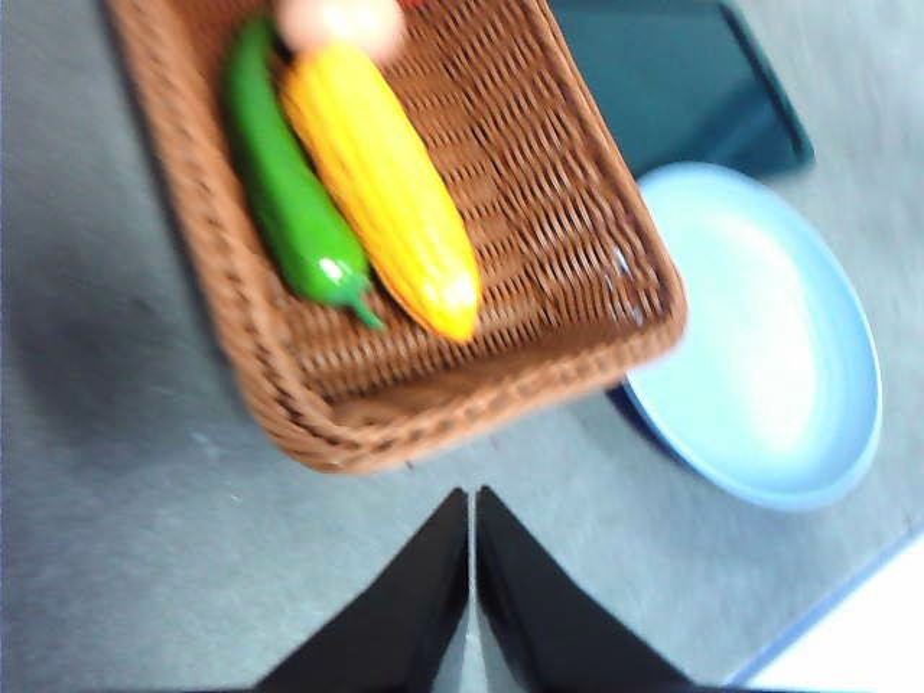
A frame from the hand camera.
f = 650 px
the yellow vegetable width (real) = 4.2 cm.
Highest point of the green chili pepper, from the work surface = 4.4 cm.
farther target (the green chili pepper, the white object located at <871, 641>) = The white object.
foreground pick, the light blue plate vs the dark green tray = The light blue plate.
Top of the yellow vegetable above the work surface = 6.0 cm.
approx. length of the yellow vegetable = 13.9 cm.
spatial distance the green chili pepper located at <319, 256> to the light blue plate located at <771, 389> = 28.4 cm.
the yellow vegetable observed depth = 27.2 cm.
